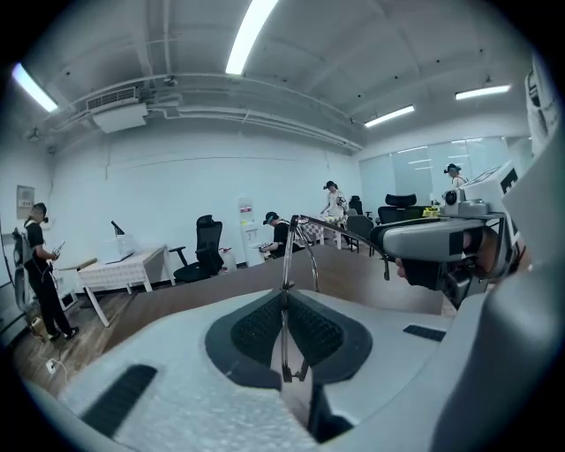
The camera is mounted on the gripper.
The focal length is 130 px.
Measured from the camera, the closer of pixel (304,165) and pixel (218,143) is pixel (218,143).
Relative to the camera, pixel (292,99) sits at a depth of 2.30 m.
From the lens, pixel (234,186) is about 2.35 m away.
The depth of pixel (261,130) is 2.56 m.
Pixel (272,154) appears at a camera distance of 2.69 m.
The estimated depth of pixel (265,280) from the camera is 0.60 m.
